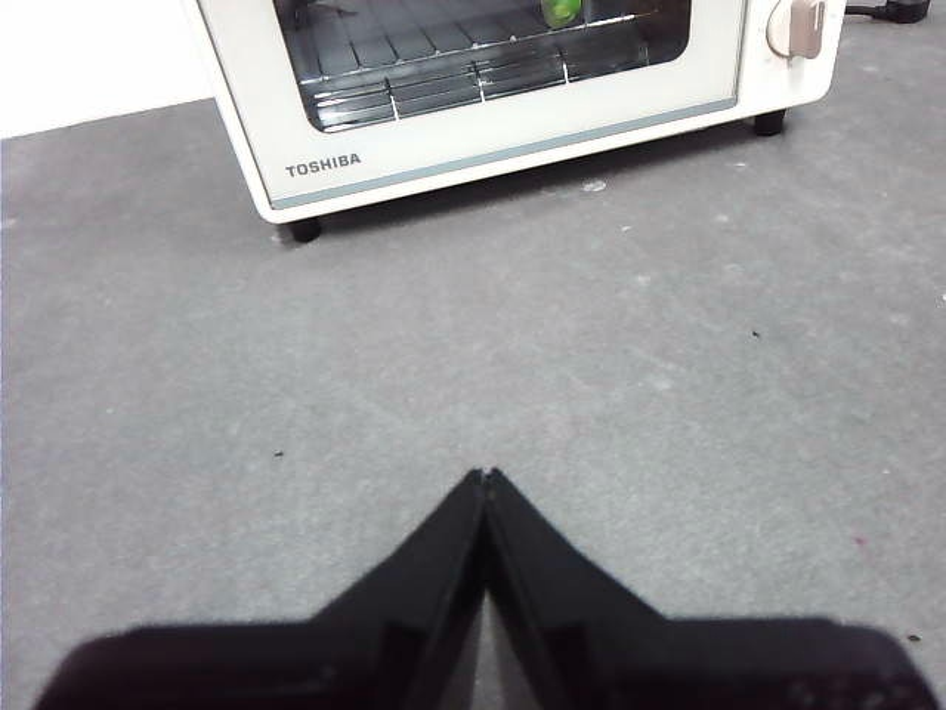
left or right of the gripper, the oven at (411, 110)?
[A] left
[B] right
A
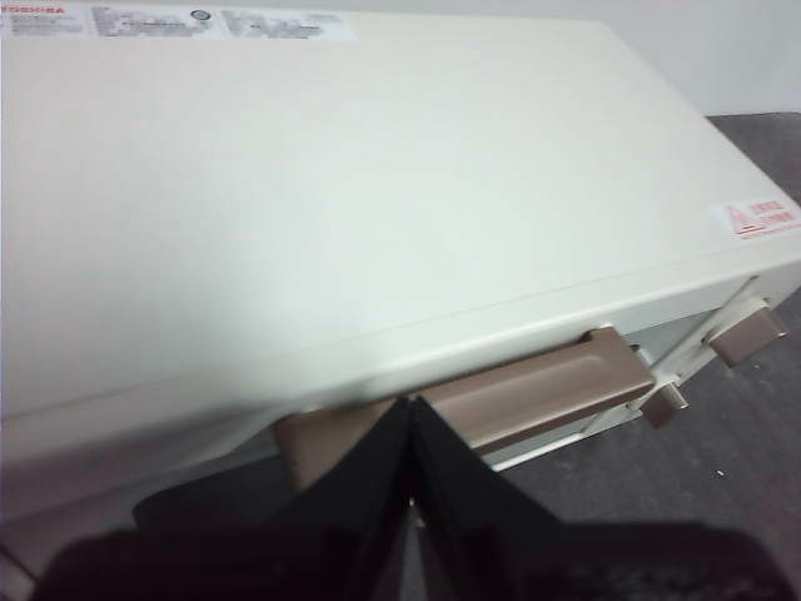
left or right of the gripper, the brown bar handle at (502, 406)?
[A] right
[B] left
A
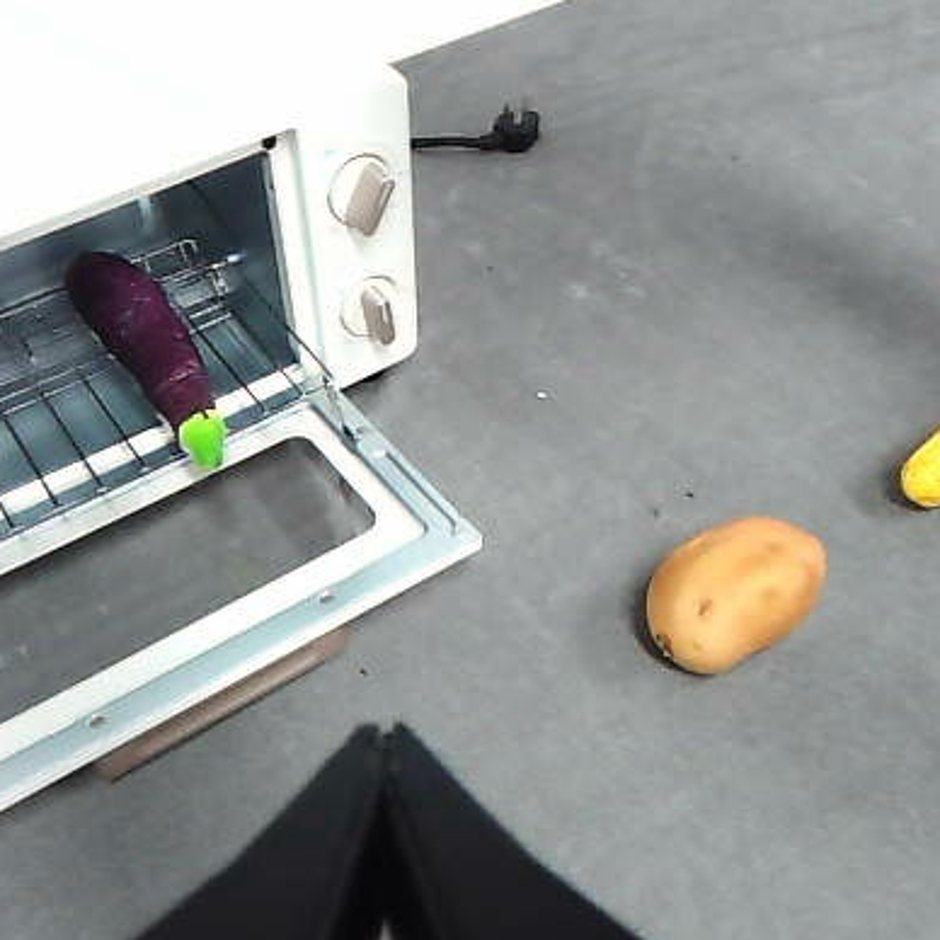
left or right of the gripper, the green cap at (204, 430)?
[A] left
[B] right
A
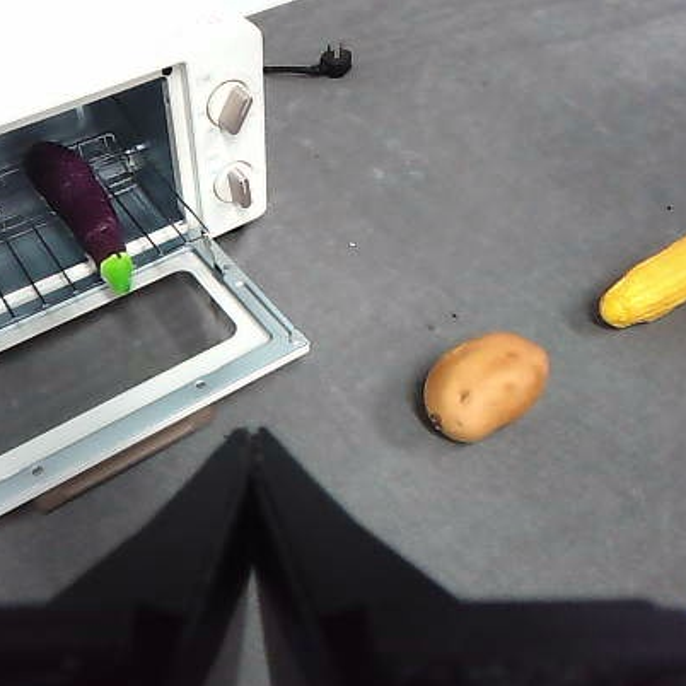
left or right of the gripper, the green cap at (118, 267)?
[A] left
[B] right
A
